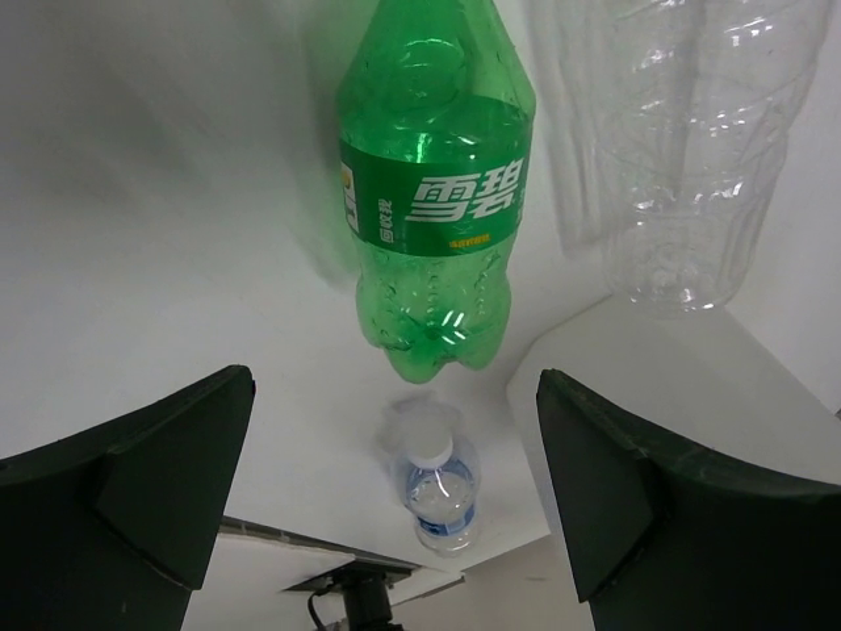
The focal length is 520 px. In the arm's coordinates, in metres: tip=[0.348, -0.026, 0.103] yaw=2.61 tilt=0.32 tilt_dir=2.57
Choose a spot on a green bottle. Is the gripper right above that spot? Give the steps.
Green bottle: at (434, 197)
Going straight down, the gripper lands at: (326, 188)
Gap right in the image ≈ 0.024 m
Gap up in the image ≈ 0.033 m
Image right, in the arm's axes = (cos(yaw), sin(yaw)) = (cos(2.61), sin(2.61)) = (-0.862, 0.507)
Image up, in the arm's axes = (-sin(yaw), cos(yaw)) = (-0.507, -0.862)
Move = gap right × image right + gap up × image up = 0.024 × (-0.862, 0.507) + 0.033 × (-0.507, -0.862) = (-0.037, -0.016) m
Goal = tip + move = (0.348, -0.026) + (-0.037, -0.016) = (0.311, -0.042) m
Length of the move = √((-0.037)² + (-0.016)²) = 0.040 m
Lined up (within 0.02 m)? 0.040 ≥ 0.02, so no
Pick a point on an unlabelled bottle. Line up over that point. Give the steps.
Unlabelled bottle: at (683, 145)
Going straight down, the gripper lands at: (326, 188)
Gap right in the image ≈ 0.166 m
Gap up in the image ≈ -0.008 m, ignoring height (the point only appears above the landing spot because of the viewpoint)
Image right, in the arm's axes = (cos(yaw), sin(yaw)) = (cos(2.61), sin(2.61)) = (-0.862, 0.507)
Image up, in the arm's axes = (-sin(yaw), cos(yaw)) = (-0.507, -0.862)
Move = gap right × image right + gap up × image up = 0.166 × (-0.862, 0.507) + (-0.008) × (-0.507, -0.862) = (-0.139, 0.091) m
Goal = tip + move = (0.348, -0.026) + (-0.139, 0.091) = (0.209, 0.065) m
Length of the move = √((-0.139)² + 0.091²) = 0.166 m
Already lined up (within 0.02 m)? 0.166 ≥ 0.02, so no
